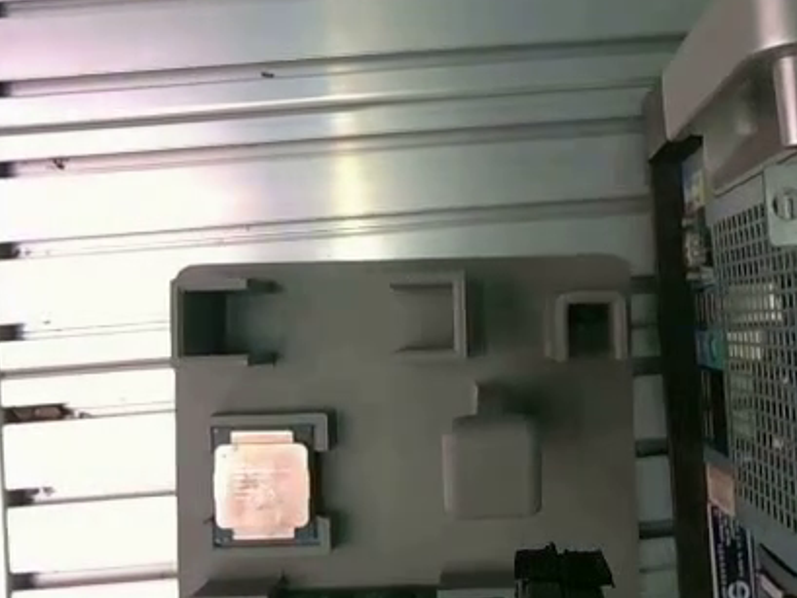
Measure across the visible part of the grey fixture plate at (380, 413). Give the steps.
Physical size ≈ 21.7 cm
Edge pixels: (179, 488), (636, 475)
Size in pixels = √((636 - 179)² + (488 - 475)²) = 457 px
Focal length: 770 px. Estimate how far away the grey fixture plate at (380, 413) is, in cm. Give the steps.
Depth = focal length · physical size / size in pixels = 770 · 21.7 / 457 = 36.6 cm
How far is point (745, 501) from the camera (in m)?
0.304
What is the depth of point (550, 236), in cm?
37.7
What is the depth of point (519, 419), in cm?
23.4
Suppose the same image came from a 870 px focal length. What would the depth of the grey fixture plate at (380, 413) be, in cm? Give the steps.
Depth = focal length · physical size / size in pixels = 870 · 21.7 / 457 = 41.3 cm
